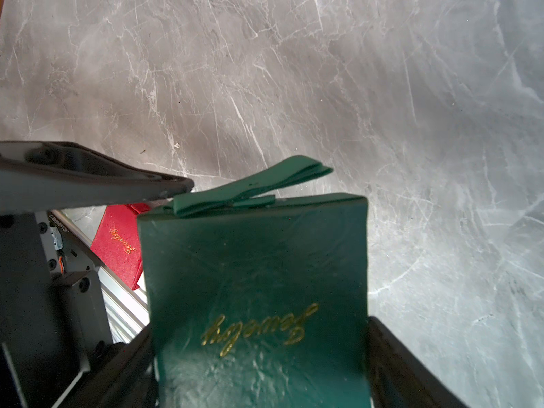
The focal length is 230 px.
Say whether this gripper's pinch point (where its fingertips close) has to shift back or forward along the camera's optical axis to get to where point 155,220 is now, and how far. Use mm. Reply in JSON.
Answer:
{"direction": "back", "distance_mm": 19}

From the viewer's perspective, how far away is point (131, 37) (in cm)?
29.1

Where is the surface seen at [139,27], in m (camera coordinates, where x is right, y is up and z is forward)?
(-0.172, 0.214, 0.286)

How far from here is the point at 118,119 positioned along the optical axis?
310 millimetres

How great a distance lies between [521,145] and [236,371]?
271 mm

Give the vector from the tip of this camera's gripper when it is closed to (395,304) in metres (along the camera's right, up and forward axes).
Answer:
(0.127, -0.046, 0.141)

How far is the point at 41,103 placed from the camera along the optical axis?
34.8 centimetres

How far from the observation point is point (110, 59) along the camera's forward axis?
303 mm

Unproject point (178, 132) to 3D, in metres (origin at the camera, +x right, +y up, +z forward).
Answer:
(-0.119, 0.085, 0.286)

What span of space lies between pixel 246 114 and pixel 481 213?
0.805ft

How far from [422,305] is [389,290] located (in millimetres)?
31

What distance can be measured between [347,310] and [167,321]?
0.066 meters

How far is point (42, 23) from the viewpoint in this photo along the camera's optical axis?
1.087 ft

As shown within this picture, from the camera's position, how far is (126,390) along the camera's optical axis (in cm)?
6.8

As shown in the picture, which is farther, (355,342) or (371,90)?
(371,90)

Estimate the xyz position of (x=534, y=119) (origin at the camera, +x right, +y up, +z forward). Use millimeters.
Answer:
(217, 66, 194)

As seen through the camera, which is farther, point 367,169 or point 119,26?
point 119,26

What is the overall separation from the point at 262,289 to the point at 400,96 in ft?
0.725

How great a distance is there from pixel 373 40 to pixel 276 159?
14.1 cm

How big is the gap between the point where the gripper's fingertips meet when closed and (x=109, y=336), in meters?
0.119

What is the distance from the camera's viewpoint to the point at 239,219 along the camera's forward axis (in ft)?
0.258

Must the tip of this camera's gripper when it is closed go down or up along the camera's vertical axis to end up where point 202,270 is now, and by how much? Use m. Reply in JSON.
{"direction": "up", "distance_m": 0.027}

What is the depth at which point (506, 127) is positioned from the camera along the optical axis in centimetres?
19.9

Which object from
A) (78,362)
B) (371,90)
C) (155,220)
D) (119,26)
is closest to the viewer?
(155,220)

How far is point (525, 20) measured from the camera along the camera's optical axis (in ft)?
0.619

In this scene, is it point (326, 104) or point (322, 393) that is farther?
point (326, 104)

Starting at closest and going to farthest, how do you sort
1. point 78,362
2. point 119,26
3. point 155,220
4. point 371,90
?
point 155,220, point 78,362, point 371,90, point 119,26
